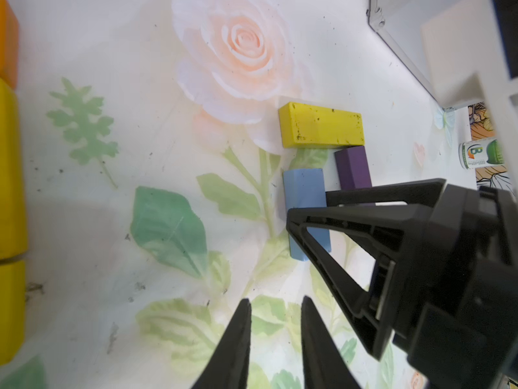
(1) In camera terms, does the TCP go up or down to point at the small yellow block @ <316, 127>? Return JSON.
Solution: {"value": "up"}
(2) how much to nudge the hand left or right for the purple block @ <353, 166>
Report lengths in millimeters. Return JSON. Positive means left.
Solution: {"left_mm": -67}
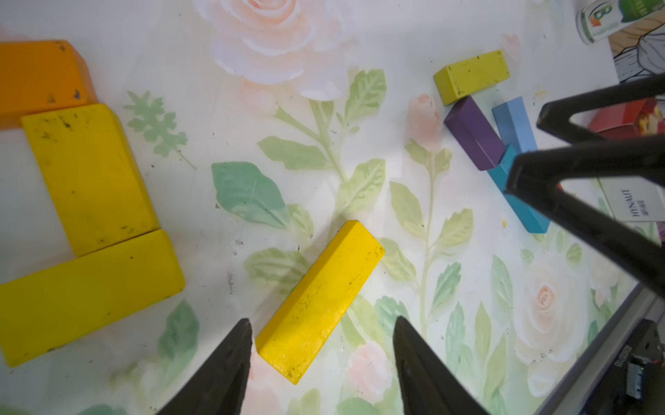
(3) In camera terms, does the TCP go up or down to point at the purple block @ <467, 123>? Return JSON.
Solution: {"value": "up"}
(4) how much to nudge the hand left or right for the bright yellow block @ <61, 303>
Report lengths in millimeters. Return JSON. Count left as positive.
Solution: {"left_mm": 109}
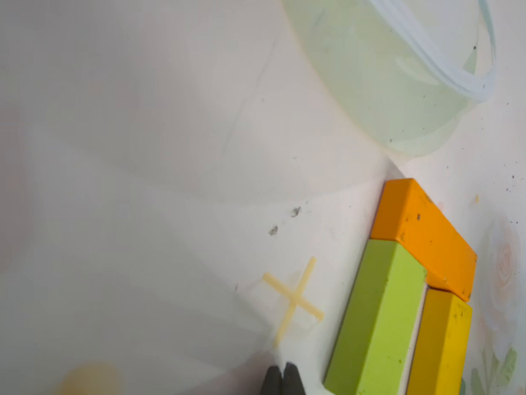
(5) In camera terms, does the TCP go up or down to point at the orange block @ <409, 222>? Return JSON.
Solution: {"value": "up"}
(6) how much to nudge the hand left or right for the orange block @ <409, 222>
Report lengths in millimeters. Return JSON. Positive means left.
Solution: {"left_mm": -54}
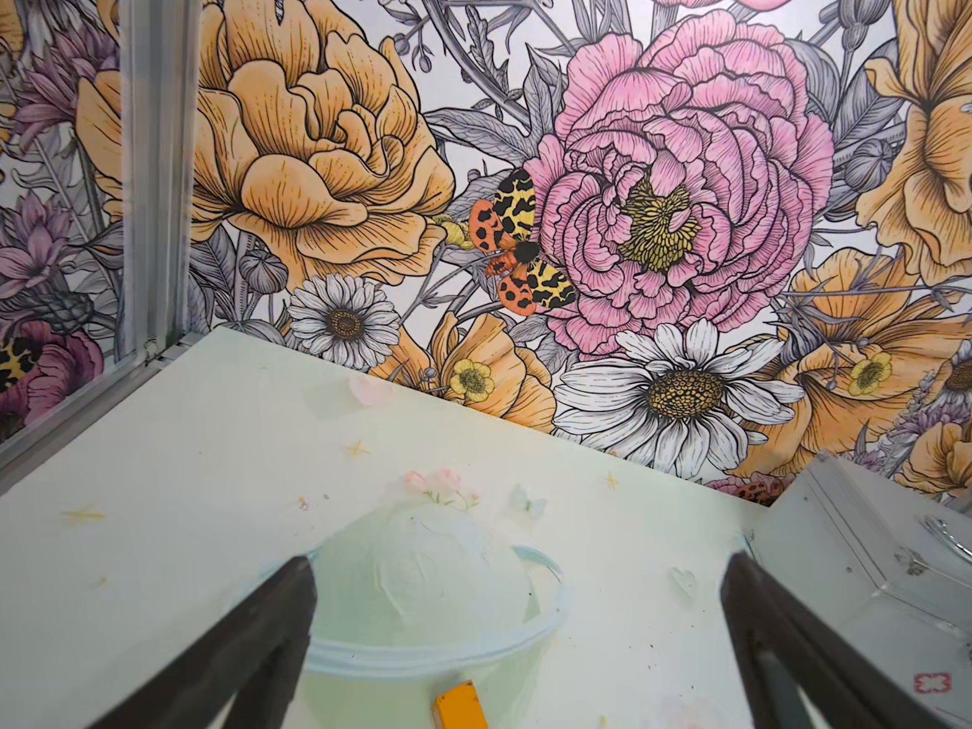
(7) In camera terms, does the TCP go up or down to point at the orange block? Return JSON.
Solution: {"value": "down"}
(8) how much to nudge the hand left or right for the orange block
Report lengths in millimeters. Return JSON. Positive means left.
Solution: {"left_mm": 45}
